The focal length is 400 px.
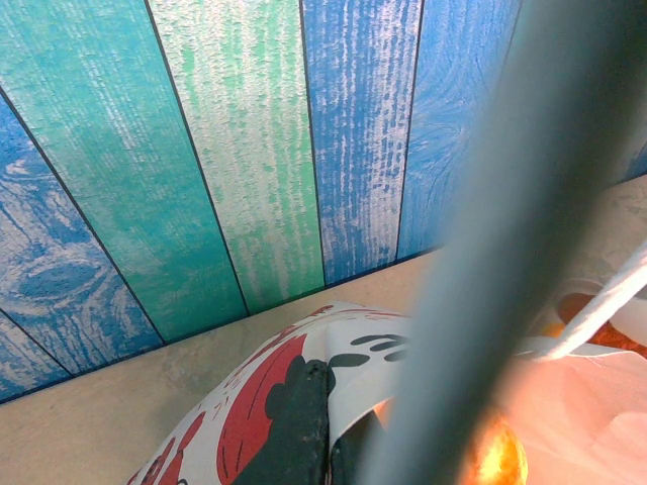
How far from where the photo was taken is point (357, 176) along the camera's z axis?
380 mm

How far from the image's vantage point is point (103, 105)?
25.5 centimetres

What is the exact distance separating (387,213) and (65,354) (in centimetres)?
35.7

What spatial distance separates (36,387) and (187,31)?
0.380 m

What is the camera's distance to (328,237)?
42.1 centimetres

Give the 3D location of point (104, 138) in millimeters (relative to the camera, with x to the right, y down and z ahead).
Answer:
(-152, -72, 269)

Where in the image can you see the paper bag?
[302, 349]

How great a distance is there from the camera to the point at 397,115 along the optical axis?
35.1 centimetres

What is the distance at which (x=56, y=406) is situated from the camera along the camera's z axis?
368 millimetres

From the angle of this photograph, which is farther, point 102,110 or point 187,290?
point 187,290

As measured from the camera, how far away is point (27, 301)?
1.084 feet

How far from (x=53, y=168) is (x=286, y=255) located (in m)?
0.217

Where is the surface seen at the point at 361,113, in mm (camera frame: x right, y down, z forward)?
(31, -110, 335)

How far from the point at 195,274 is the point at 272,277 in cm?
8.3

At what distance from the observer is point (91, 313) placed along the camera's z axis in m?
0.365

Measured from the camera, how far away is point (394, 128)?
35.9 centimetres

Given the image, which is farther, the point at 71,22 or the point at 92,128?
the point at 92,128

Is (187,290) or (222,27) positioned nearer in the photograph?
(222,27)
